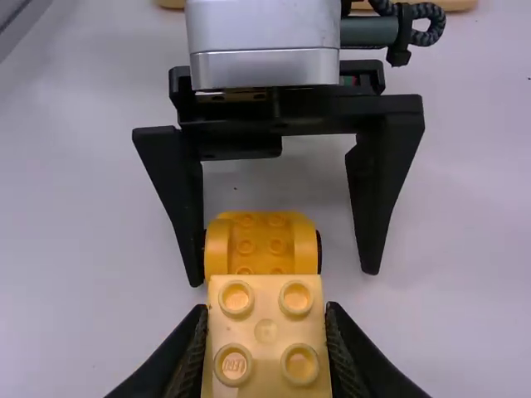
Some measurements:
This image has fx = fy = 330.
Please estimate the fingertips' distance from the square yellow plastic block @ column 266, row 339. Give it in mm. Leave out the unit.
7
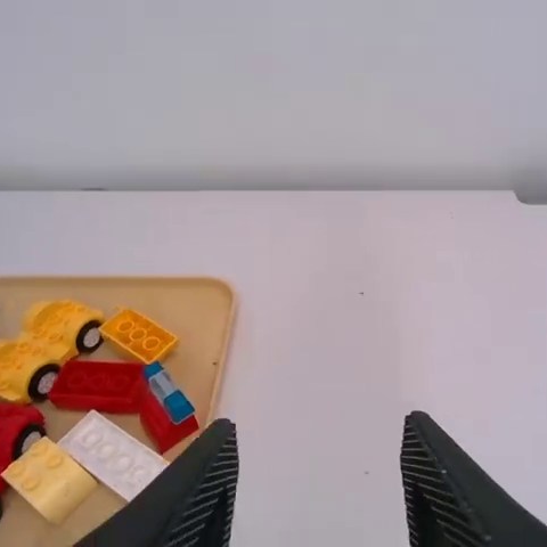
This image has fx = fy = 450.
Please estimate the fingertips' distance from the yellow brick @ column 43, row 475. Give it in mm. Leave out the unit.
268
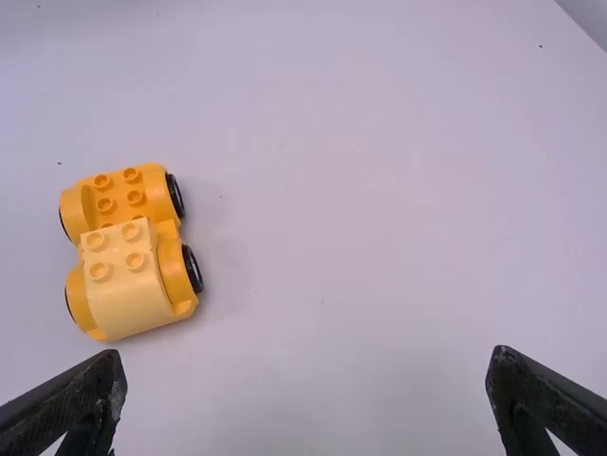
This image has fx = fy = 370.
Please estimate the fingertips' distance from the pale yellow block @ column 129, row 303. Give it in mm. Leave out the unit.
109
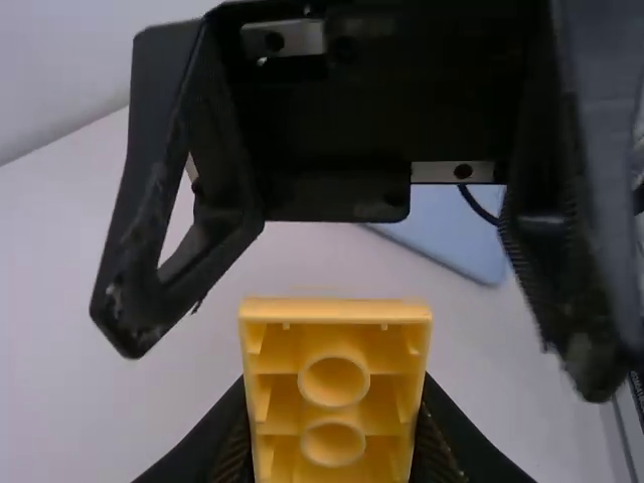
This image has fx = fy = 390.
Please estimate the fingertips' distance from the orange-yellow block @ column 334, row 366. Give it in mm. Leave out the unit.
22
